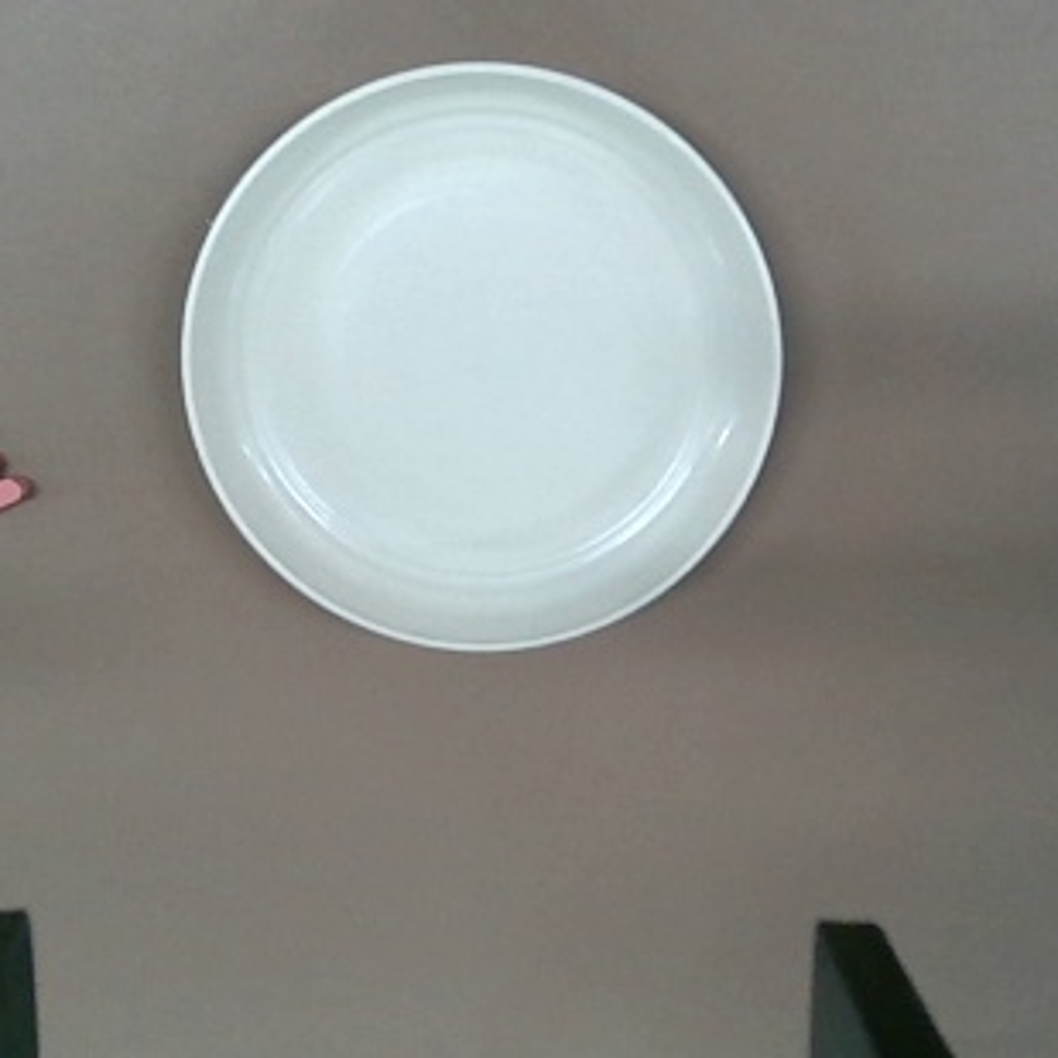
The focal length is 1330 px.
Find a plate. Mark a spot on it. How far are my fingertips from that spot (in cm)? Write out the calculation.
Where the fingertips would meet: pixel (435, 950), depth: about 16.4 cm
Plate: pixel (481, 350), depth: about 45.7 cm
Ahead = object depth - fingertip depth = 45.7 - 16.4 = 29.3 cm
Right of the fingertips: about -0.3 cm
Down from the fingertips: about -10.0 cm
Total distance = sqrt(ahead^2 + right^2 + down^2) = sqrt(29.3^2 + (-0.3)^2 + (-10.0)^2) = 31.0 cm
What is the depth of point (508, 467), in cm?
46.9
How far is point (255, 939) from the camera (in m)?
0.528
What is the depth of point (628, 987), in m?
0.533
